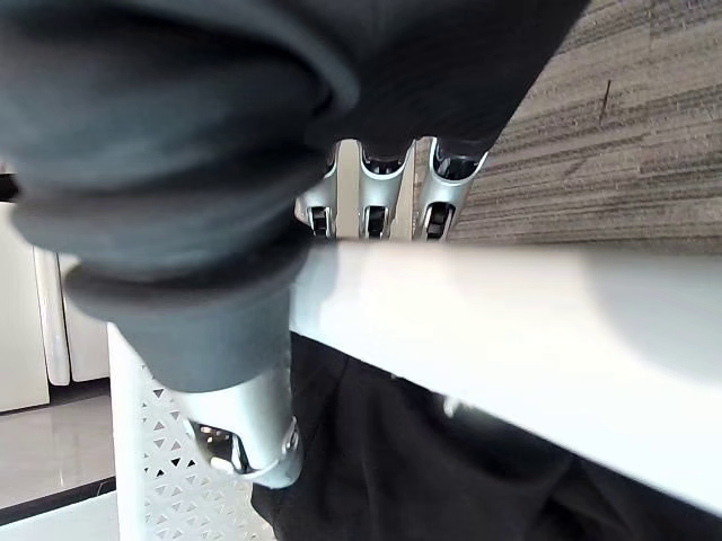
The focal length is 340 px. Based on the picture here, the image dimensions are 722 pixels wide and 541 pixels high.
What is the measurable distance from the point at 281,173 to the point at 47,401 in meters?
0.378

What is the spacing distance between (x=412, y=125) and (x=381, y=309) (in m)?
0.040

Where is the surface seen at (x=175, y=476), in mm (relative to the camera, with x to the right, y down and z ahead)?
(-94, 103, 183)

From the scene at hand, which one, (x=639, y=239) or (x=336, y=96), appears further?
(x=639, y=239)

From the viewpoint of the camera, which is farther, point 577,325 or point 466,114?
point 466,114

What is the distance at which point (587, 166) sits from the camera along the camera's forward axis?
1.561ft

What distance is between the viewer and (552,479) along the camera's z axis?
4.62 inches

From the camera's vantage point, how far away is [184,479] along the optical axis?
0.186 meters

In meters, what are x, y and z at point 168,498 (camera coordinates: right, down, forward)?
(-0.097, 0.114, 0.182)

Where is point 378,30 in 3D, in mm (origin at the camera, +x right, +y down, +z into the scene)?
(3, -32, 44)

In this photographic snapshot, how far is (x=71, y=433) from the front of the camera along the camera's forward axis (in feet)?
1.000

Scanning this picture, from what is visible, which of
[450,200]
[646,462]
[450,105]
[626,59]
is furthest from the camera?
[626,59]

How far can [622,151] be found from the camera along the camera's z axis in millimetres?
447

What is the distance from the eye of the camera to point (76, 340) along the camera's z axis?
0.314 metres

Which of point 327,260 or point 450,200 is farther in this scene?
point 450,200

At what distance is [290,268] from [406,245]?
2.5 centimetres

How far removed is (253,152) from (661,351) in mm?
61

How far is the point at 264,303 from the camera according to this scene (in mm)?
60

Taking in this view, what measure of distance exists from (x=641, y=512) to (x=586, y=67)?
22.05 inches

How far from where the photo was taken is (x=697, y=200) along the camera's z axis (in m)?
0.398

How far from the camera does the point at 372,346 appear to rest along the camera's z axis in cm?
7.0

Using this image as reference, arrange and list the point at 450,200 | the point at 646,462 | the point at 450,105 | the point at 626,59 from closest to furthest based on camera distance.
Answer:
1. the point at 646,462
2. the point at 450,105
3. the point at 450,200
4. the point at 626,59

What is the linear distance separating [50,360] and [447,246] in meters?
0.376
